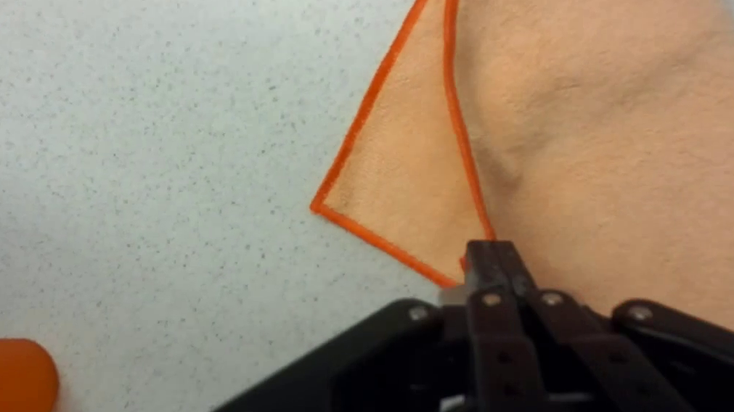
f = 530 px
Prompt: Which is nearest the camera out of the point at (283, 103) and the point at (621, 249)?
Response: the point at (621, 249)

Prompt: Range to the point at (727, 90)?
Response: 8.5 inches

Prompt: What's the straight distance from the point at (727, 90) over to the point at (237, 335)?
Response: 10.1 inches

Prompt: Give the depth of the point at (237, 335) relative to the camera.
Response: 11.2 inches

